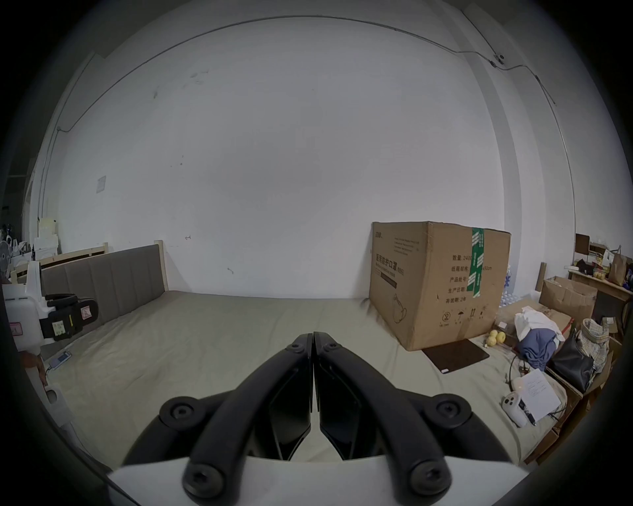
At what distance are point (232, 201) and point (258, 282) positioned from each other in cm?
55.3

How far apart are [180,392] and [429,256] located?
89.5 cm

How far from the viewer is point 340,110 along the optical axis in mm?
1022

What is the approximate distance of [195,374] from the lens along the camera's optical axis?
436 millimetres

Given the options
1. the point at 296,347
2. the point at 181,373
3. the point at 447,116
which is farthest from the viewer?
the point at 447,116

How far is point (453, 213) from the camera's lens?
1.158 m

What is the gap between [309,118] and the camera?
1.027 meters

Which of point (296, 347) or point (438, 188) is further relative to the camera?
point (438, 188)

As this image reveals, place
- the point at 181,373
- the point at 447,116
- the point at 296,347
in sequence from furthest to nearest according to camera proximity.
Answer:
the point at 447,116
the point at 181,373
the point at 296,347

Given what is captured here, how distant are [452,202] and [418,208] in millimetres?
330

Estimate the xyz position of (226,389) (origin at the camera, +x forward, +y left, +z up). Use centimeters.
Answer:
(40.7, 26.2, -39.4)

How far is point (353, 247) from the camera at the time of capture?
1171mm

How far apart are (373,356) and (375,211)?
862 millimetres

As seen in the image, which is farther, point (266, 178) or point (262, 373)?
point (266, 178)

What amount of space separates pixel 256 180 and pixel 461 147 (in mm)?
1610

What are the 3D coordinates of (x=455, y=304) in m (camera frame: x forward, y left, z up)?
(0.585, -0.542, -0.199)

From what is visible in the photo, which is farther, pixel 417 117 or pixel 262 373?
pixel 417 117

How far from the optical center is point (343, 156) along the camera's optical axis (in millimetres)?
1078

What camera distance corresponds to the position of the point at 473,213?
1.162 meters

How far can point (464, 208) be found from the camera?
3.784ft

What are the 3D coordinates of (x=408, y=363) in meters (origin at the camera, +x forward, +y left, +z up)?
(0.538, -0.327, -0.391)

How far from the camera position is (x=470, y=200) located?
1.143 meters

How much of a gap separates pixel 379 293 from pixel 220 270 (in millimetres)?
1020
